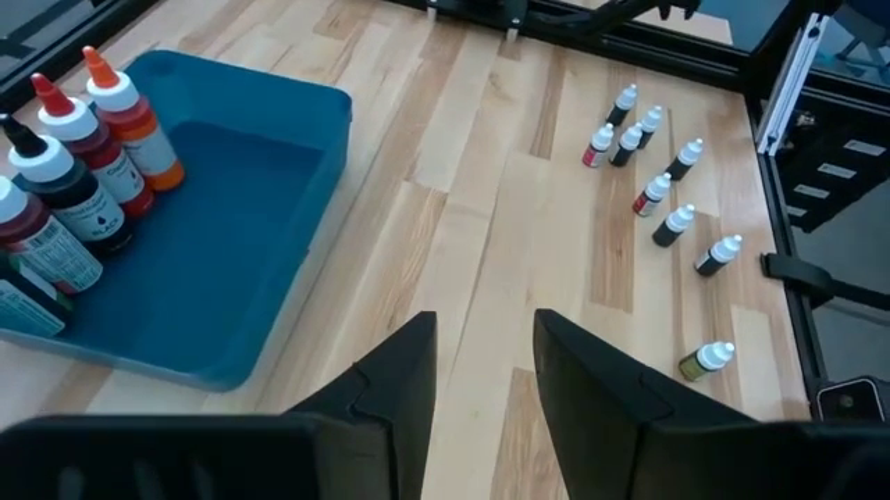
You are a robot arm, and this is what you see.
how far the tray seen at <174, 317> from the red-tipped bottle seen at <66, 117>
Tell me briefly.
They're about 147 mm apart.
how wide the small bottle seen at <125, 111> is? Tell me briefly.
Probably around 32 mm.
Tell me the distance between the camera and the small bottle seen at <125, 111>. Tell me briefly.
That's 316 mm.
Checking: how far is the red-tipped bottle seen at <66, 117> from my camera right now? Tell me briefly.
Close to 287 mm.
